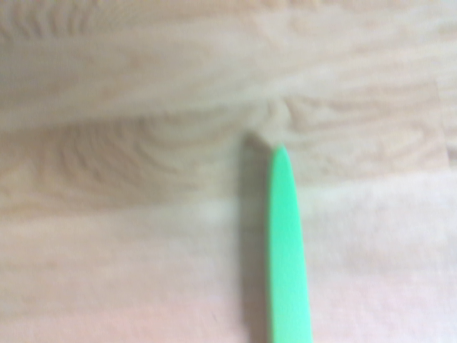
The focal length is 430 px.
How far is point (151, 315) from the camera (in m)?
0.22
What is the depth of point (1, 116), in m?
0.23
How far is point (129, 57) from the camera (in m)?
0.23
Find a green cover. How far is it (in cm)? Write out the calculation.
Pixel: (289, 303)
Opposite edges: (267, 245), (302, 244)
Size in the image = √((302 - 267)² + (245 - 244)²) = 35 px
Physical size ≈ 1.6 cm
Distance from the camera = focal length × physical size / size in the image = 430 × 1.6 / 35 = 19.7 cm
